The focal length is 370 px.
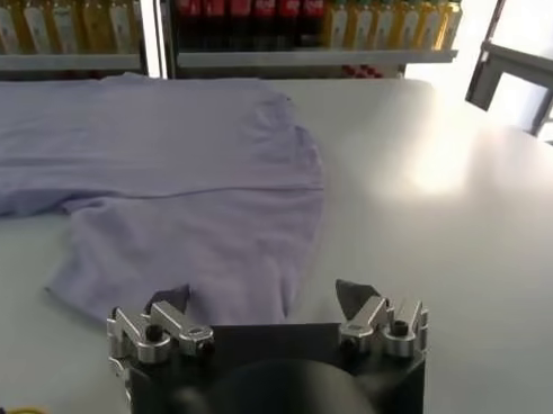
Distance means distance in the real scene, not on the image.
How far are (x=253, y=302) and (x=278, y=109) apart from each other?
1.128 ft

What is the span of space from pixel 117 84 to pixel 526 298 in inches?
22.51

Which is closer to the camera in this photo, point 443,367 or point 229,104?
point 443,367

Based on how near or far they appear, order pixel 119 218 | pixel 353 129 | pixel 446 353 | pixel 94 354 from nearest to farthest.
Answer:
pixel 94 354 < pixel 446 353 < pixel 119 218 < pixel 353 129

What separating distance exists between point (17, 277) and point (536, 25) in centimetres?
243.1

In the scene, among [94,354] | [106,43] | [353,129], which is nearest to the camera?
[94,354]

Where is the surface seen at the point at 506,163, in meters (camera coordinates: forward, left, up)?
(0.420, -0.250, 0.047)

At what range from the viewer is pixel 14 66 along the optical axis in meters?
0.974

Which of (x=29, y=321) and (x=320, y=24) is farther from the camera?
(x=320, y=24)

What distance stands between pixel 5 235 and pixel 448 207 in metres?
0.365

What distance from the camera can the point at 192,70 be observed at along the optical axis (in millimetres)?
1255

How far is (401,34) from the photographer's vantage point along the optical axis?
1.163 meters

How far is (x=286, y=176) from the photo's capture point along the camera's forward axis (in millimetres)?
362

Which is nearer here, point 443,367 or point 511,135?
point 443,367

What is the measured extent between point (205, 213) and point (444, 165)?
0.865 feet

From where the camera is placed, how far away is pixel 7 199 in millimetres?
284

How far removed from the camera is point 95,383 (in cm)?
18.2

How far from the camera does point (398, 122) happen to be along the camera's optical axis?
507mm

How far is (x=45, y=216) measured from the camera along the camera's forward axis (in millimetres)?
289

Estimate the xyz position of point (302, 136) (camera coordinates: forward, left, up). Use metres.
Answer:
(0.440, -0.029, 0.082)

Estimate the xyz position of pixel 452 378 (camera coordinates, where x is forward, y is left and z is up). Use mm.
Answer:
(203, -94, -92)

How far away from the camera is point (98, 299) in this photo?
218 millimetres

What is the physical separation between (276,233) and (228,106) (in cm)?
28.5
